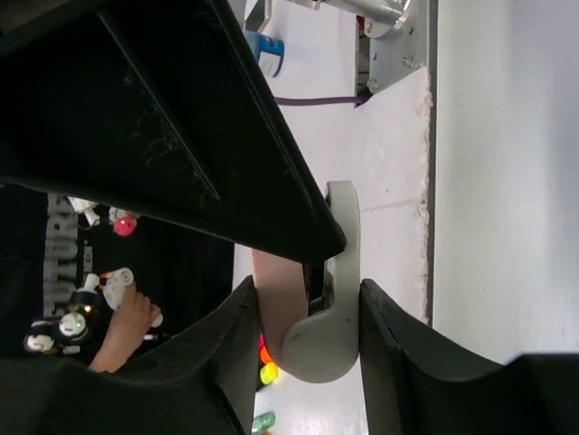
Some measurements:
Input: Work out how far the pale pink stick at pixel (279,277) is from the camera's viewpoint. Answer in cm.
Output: 13 centimetres
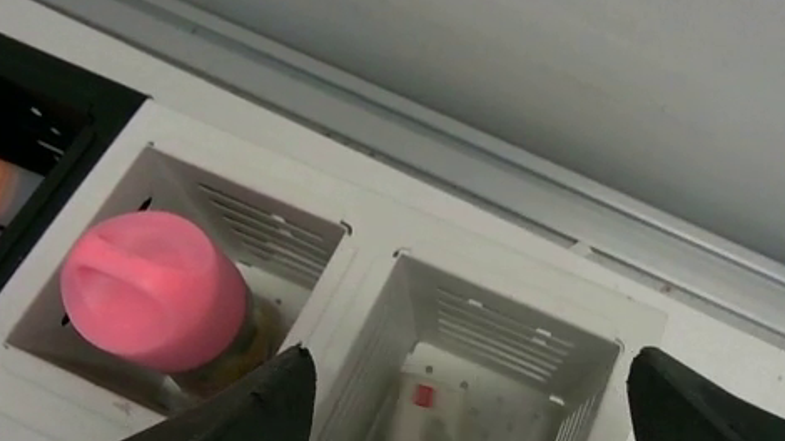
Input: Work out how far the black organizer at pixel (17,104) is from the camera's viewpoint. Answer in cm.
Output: 23 centimetres
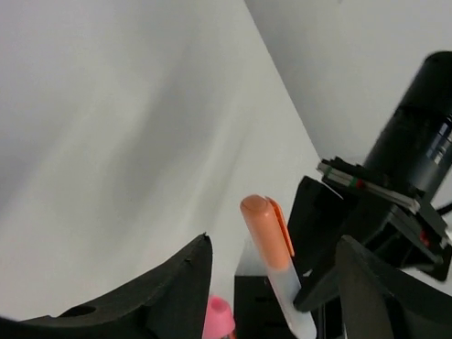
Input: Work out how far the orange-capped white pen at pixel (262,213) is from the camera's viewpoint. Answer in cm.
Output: 19 centimetres
